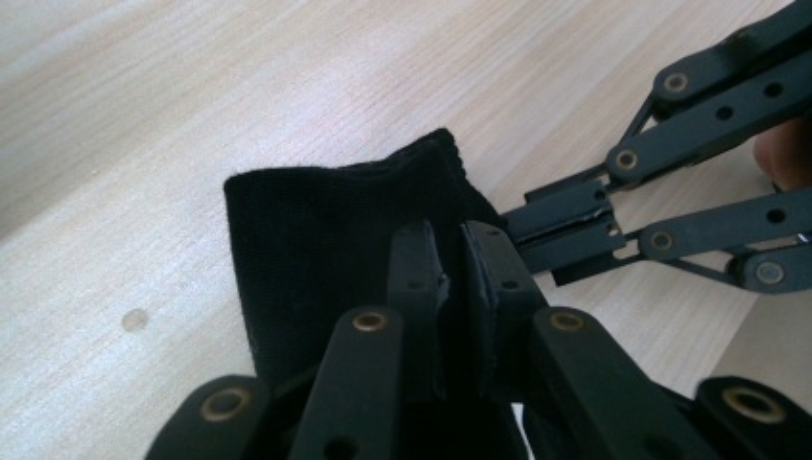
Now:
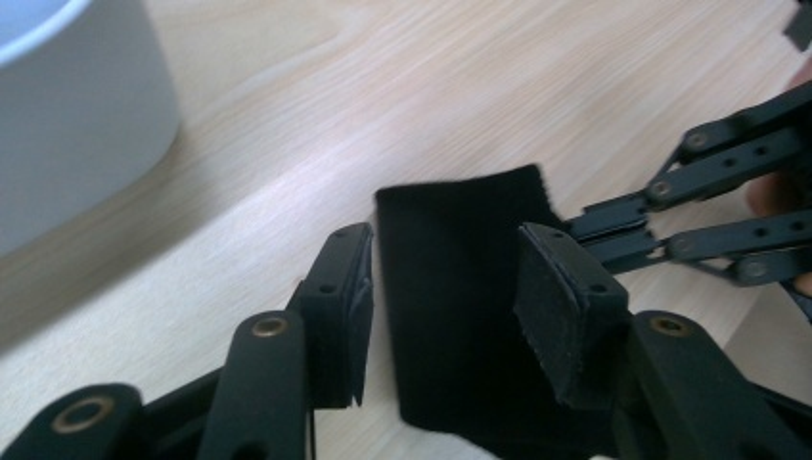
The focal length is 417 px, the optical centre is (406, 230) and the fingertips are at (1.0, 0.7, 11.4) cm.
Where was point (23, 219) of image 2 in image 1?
out of view
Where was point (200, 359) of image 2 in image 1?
out of view
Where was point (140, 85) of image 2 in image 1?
out of view
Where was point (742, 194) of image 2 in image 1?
[751, 149]
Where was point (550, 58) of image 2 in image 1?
out of view
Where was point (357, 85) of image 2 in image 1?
[210, 38]
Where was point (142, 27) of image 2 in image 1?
out of view
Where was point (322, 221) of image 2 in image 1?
[165, 231]
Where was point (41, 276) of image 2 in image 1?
out of view
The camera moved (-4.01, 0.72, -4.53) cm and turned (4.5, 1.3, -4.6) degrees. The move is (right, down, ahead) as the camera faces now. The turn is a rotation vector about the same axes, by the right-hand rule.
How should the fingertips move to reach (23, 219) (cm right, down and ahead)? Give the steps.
Match in image 1: out of view, so can't triangulate
Estimated depth ~ 11.5 cm
Right of the camera = (x - centre x) * depth / focal length = (23 - 406) * 11.5 / 417 = -10.6 cm
Down from the camera = (y - centre y) * depth / focal length = (219 - 230) * 11.5 / 417 = -0.3 cm
Offset = (right, down, depth) - fingertips = (-10.6, -0.3, 11.5) - (1.0, 0.7, 11.4) = (-11.6, -1.0, 0.1) cm
Is that point where the fingertips would close? no
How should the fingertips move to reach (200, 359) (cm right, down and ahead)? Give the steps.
Match in image 1: out of view, so can't triangulate
Estimated depth ~ 14.0 cm
Right of the camera = (x - centre x) * depth / focal length = (200 - 406) * 14.0 / 417 = -6.9 cm
Down from the camera = (y - centre y) * depth / focal length = (359 - 230) * 14.0 / 417 = 4.3 cm
Offset = (right, down, depth) - fingertips = (-6.9, 4.3, 14.0) - (1.0, 0.7, 11.4) = (-7.9, 3.6, 2.6) cm
Is that point where the fingertips would close? no
